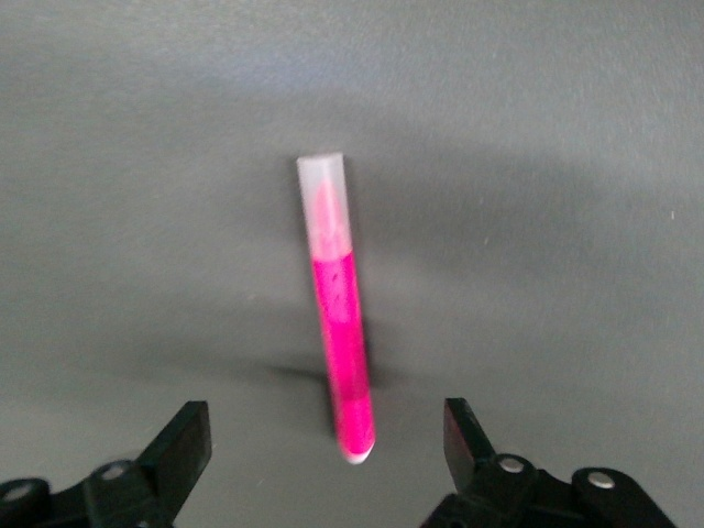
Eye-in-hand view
Prompt: Give the along-axis distance from the fingertip plane to the pink marker. Measure in millimeters. No need to be exact.
Response: 8 mm

Prompt: lateral/vertical alignment correction for the pink marker
Measure in millimeters. No need to be exact.
Response: right by 5 mm, up by 37 mm

